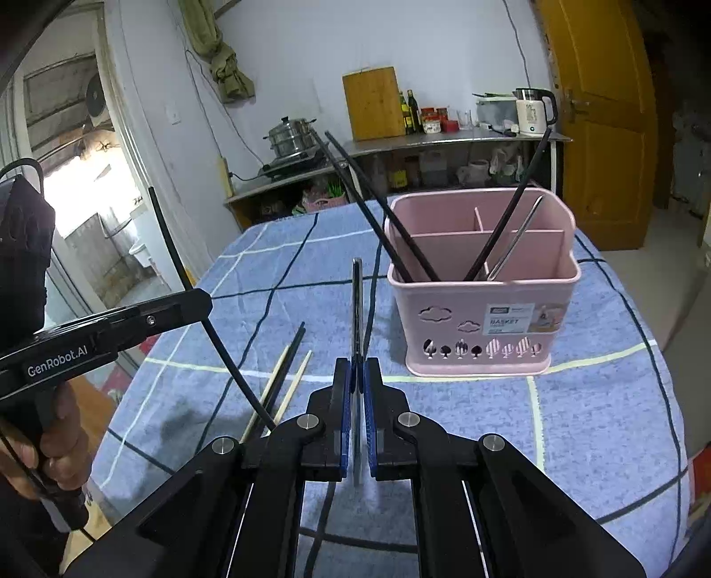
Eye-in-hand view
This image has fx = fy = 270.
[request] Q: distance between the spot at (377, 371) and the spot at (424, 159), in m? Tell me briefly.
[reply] The estimated distance from the spot at (424, 159) to the spot at (377, 371) is 1.544 m.
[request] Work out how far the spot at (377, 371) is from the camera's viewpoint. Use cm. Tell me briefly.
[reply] The camera sees the spot at (377, 371) at a depth of 10.8 cm.
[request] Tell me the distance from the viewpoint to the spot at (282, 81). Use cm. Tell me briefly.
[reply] The range from the camera to the spot at (282, 81) is 125.4 cm.
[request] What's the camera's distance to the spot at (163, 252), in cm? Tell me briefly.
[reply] Along the camera's viewing axis, the spot at (163, 252) is 157.2 cm out.
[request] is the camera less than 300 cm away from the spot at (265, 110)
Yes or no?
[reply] yes
